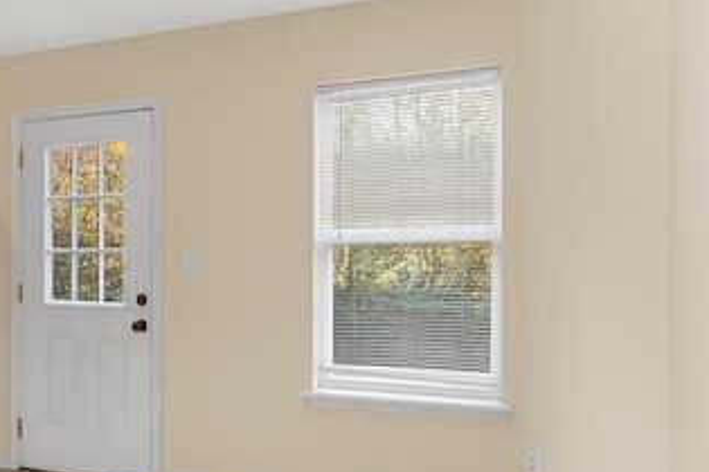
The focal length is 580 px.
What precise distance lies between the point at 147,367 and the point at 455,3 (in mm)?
2484

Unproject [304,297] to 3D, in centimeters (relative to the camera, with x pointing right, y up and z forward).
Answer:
(-25, -32, 290)

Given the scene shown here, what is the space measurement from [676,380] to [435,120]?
1516 mm

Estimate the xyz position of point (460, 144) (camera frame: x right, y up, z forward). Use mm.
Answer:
(495, 418, 2720)

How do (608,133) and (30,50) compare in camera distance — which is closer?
(608,133)

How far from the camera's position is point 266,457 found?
2.95m

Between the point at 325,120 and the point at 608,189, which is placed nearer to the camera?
the point at 608,189

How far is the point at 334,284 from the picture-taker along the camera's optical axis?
9.64 feet

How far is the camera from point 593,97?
2.49 m

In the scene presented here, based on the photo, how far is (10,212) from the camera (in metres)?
3.57

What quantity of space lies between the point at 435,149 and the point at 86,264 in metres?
2.14

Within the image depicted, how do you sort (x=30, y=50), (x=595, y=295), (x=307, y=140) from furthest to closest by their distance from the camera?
(x=30, y=50)
(x=307, y=140)
(x=595, y=295)

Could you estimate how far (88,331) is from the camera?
334 centimetres

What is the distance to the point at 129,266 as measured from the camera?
3276mm

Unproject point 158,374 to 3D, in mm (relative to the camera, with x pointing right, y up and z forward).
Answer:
(-1083, -775, 3164)

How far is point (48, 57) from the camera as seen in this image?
353 centimetres

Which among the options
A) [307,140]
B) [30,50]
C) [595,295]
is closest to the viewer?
[595,295]

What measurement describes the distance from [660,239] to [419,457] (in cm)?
144

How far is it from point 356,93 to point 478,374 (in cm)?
148

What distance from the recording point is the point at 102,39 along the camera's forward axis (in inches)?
133

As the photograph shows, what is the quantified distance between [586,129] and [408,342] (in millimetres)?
1258

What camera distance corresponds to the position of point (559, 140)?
2.53 metres

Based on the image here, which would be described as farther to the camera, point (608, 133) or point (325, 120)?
point (325, 120)
